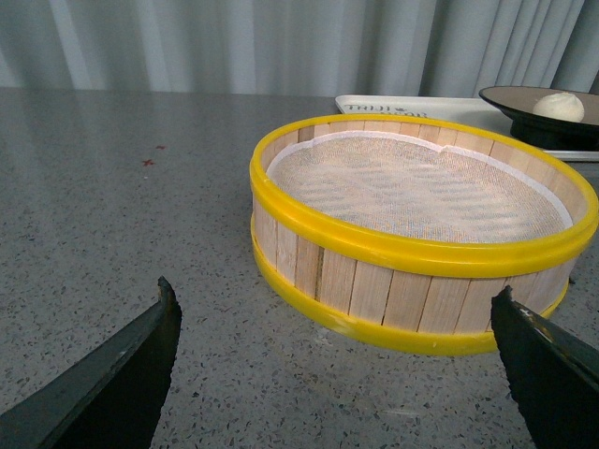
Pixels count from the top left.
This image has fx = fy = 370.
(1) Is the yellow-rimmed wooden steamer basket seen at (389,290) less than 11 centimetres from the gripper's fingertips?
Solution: Yes
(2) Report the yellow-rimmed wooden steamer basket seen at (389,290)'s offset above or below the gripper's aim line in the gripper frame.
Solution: 4.6 centimetres down
